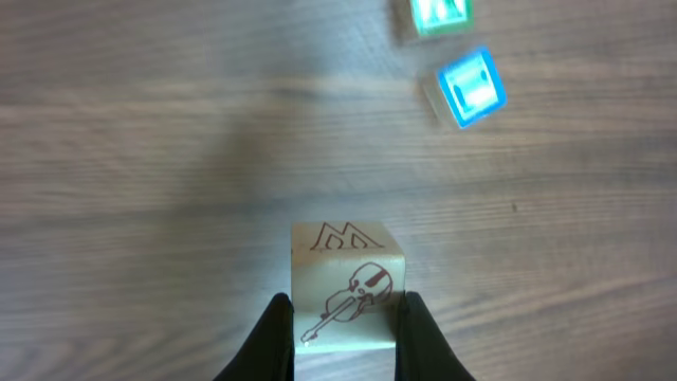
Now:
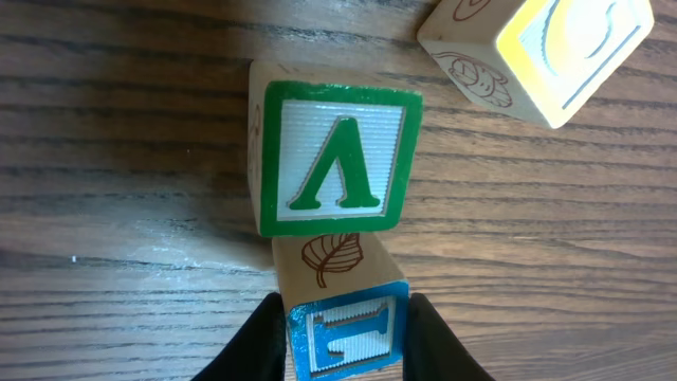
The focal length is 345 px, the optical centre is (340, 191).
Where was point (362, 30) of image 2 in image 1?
out of view
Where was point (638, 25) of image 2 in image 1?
out of view
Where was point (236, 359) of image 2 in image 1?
on the gripper
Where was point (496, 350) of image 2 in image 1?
[587, 155]
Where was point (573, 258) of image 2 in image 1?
[624, 69]
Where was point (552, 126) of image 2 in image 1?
out of view
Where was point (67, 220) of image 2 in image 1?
[333, 77]
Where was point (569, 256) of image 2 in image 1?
[619, 68]
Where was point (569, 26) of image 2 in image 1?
out of view
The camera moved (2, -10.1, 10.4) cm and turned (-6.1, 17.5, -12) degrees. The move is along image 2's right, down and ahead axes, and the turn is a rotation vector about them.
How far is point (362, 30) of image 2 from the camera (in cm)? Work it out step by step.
Same point in image 1: out of view, so can't triangulate
Estimated depth ~ 8.5 cm
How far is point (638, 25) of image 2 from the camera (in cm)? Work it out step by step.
Same point in image 1: out of view, so can't triangulate
Estimated depth ~ 7.1 cm
